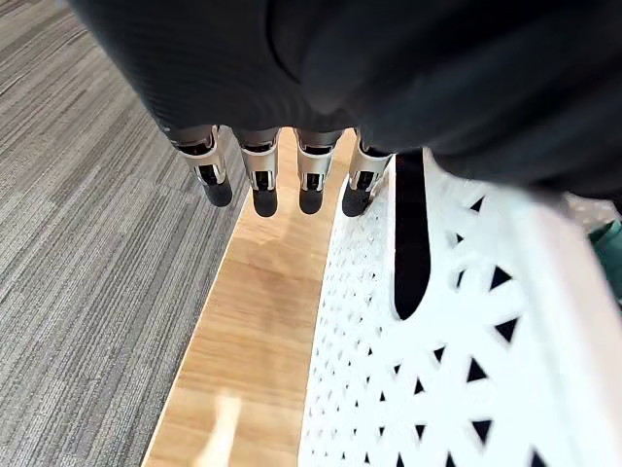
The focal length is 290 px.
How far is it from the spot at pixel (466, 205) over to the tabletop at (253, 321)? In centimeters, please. ~17.6 centimeters
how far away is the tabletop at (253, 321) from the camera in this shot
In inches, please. ~8.5 inches
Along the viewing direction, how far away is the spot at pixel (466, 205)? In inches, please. ~3.0 inches
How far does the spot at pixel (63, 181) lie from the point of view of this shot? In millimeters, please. ~859 millimeters
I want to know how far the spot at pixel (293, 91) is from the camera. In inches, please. ~2.5 inches
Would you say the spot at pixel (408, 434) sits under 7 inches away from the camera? yes
